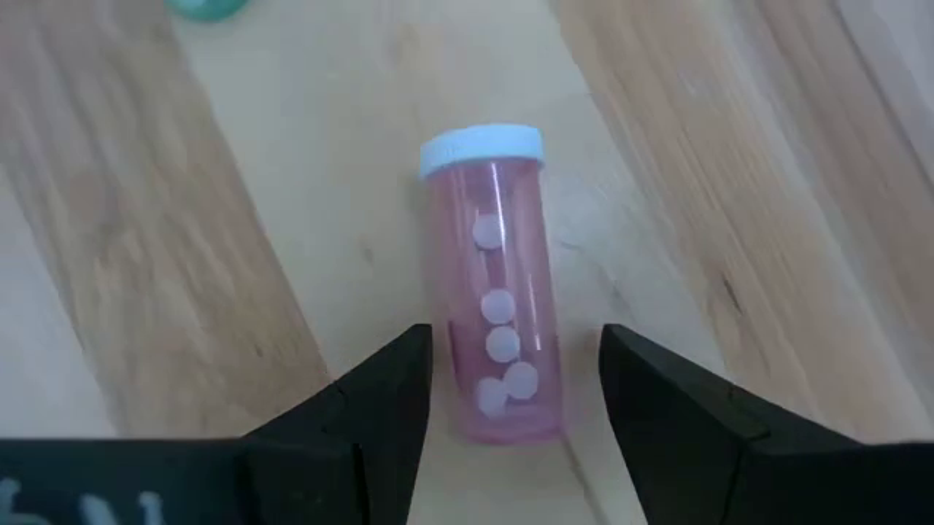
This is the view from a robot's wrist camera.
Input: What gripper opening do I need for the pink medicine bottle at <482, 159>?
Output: roughly 25 mm
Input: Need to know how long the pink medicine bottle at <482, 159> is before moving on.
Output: Looks like 65 mm.
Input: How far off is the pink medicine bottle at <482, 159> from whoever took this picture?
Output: The pink medicine bottle at <482, 159> sits about 97 mm away.
